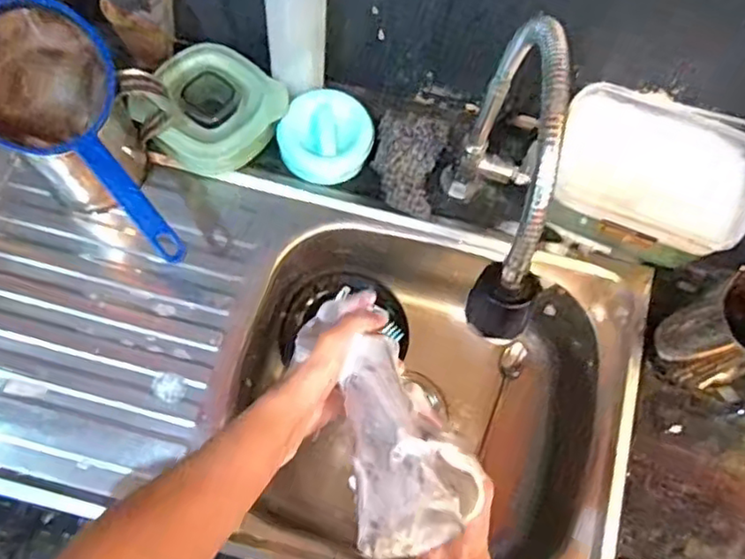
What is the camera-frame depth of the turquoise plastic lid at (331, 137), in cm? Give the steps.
Edges: (275, 136), (375, 136)
Physical span across the view ≈ 11.0 cm
Span in the image = 375 − 275 = 100 px
Focal length ≈ 630 px
Depth = focal length × physical span ÷ span in the image = 630 × 11.0 ÷ 100 = 69.3 cm
